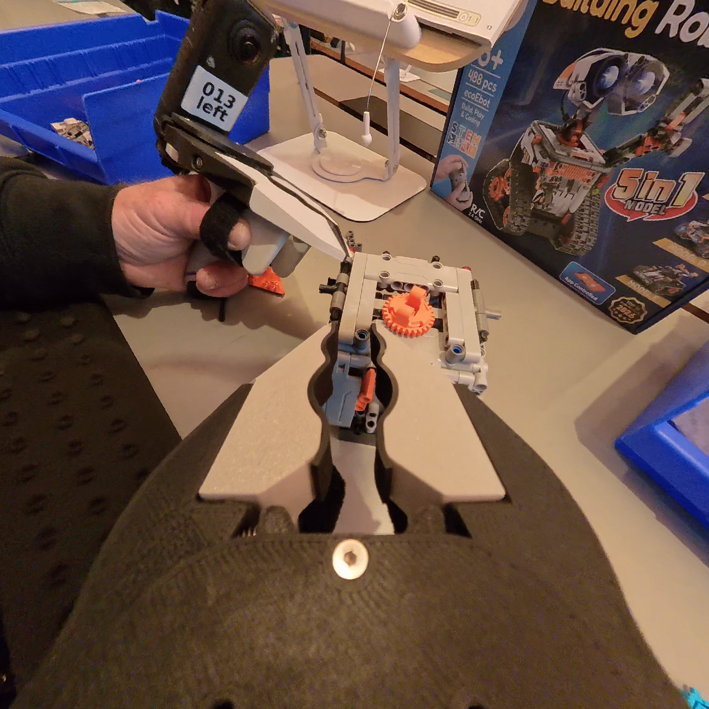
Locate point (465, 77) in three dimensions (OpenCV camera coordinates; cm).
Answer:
(12.2, -30.6, 32.9)

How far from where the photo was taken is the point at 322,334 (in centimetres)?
12.0

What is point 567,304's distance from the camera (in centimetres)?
33.2

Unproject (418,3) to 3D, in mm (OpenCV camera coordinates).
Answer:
(54, -296, 250)

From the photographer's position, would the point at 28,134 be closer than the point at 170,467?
No

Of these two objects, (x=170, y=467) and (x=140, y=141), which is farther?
(x=140, y=141)

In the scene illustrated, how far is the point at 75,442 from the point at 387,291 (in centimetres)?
21.7

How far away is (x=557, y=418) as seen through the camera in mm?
253

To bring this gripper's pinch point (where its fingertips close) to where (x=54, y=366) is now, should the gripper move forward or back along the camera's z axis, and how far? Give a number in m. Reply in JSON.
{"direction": "forward", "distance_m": 0.062}

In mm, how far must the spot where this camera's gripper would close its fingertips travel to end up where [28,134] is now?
468

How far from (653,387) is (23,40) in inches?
31.04

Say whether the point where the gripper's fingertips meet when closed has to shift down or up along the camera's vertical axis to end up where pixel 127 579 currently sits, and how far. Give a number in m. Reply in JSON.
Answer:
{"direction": "down", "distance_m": 0.053}

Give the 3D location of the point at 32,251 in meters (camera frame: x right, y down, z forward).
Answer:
(-0.228, -0.073, 0.211)

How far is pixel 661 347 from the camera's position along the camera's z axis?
309 millimetres

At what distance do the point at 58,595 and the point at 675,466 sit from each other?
364 mm

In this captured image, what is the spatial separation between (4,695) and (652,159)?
515 mm

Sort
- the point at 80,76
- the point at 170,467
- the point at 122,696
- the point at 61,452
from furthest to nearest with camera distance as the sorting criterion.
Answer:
the point at 80,76 → the point at 61,452 → the point at 170,467 → the point at 122,696

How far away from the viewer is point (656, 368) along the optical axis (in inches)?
11.56

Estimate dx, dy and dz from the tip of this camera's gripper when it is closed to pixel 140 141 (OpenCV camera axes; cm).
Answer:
(-23.8, -22.1, 17.7)

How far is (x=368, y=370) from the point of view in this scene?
155 millimetres

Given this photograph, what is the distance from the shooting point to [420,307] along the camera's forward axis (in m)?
0.164

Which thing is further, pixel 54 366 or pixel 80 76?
pixel 80 76

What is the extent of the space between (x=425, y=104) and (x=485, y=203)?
1770 mm

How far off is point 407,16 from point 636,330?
0.363 metres

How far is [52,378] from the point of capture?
0.688ft

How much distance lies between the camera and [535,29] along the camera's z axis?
0.263 meters

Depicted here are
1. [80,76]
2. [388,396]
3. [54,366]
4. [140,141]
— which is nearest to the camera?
[388,396]
